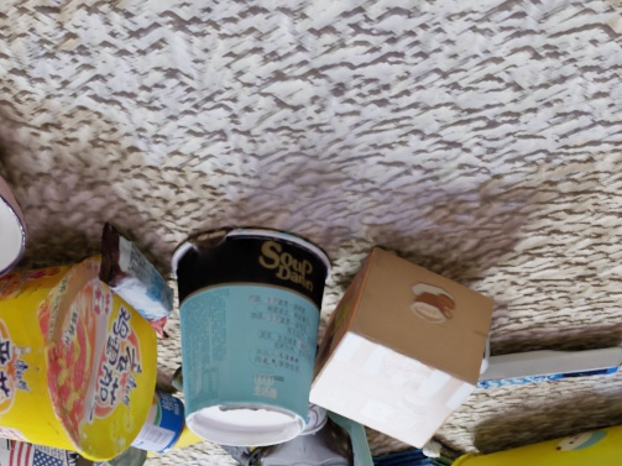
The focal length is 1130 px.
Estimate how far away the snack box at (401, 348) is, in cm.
77.7
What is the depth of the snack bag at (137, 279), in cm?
75.8
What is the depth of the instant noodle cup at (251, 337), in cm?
75.9
